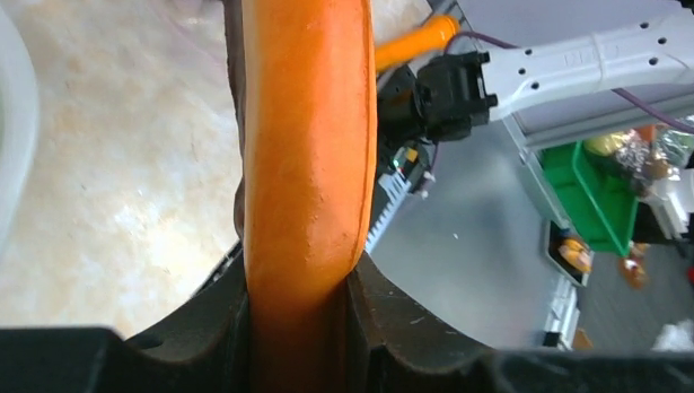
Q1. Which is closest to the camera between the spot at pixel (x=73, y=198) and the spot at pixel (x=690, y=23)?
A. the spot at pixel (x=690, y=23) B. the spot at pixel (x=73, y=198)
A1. B.

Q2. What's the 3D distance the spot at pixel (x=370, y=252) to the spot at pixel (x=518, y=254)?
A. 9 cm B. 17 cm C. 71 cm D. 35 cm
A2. D.

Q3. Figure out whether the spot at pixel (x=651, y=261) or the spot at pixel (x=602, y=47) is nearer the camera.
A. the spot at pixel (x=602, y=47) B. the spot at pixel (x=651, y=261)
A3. A.

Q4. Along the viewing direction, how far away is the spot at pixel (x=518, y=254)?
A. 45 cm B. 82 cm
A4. B.

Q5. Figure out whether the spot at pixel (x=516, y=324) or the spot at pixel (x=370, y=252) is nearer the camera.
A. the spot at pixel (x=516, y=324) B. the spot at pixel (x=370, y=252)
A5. B.

